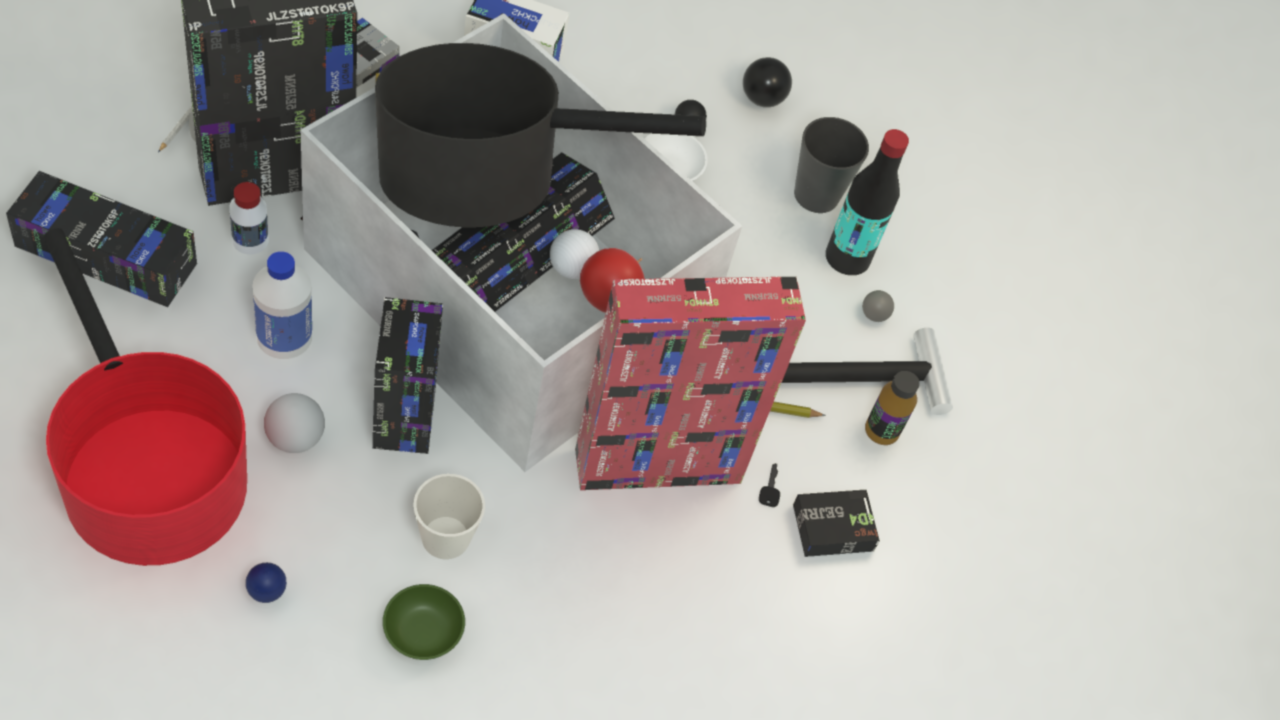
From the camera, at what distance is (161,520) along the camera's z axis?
1.739 m

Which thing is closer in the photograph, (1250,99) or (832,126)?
(832,126)

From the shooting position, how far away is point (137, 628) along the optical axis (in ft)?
5.845

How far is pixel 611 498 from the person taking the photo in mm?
1948

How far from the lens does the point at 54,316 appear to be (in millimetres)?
1972

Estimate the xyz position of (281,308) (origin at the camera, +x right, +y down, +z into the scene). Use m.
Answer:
(-0.398, -0.057, 1.902)

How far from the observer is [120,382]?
1.856 metres

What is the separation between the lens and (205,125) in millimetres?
1968

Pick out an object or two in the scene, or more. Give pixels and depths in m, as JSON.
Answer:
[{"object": "cup", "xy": [828, 162], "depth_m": 2.230}]

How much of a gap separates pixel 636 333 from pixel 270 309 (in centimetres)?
46.2

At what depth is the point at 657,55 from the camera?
233.6cm

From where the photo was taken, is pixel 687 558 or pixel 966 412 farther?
pixel 966 412

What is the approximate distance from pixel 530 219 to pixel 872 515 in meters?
0.513

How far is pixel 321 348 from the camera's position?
2001 mm

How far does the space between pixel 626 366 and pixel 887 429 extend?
41.7cm

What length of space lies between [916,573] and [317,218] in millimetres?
802

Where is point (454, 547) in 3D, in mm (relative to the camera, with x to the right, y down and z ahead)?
(-199, 201, 1842)

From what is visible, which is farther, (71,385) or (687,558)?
(687,558)
